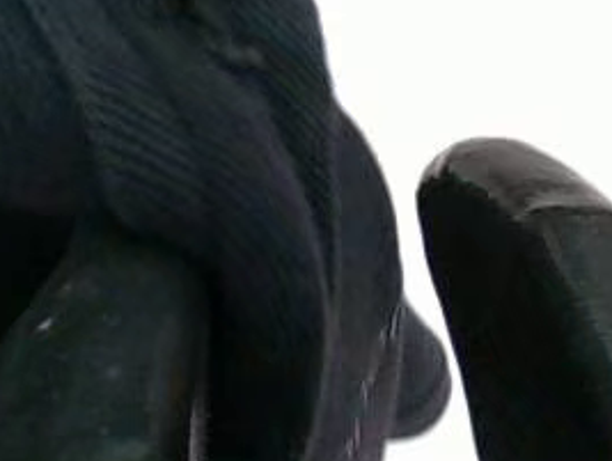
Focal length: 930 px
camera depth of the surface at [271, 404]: 7.8 cm
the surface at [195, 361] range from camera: 6.4 cm
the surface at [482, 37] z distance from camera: 89.3 cm
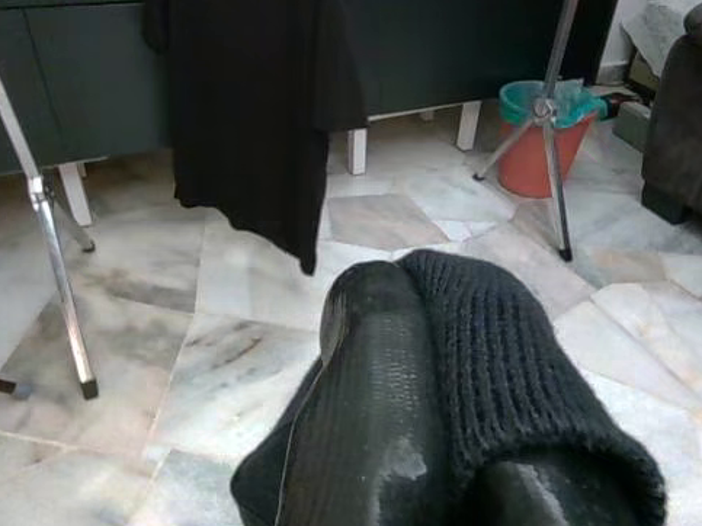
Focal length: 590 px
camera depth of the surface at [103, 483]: 90.6 cm
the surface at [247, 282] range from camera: 124.9 cm
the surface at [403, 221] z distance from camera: 142.5 cm
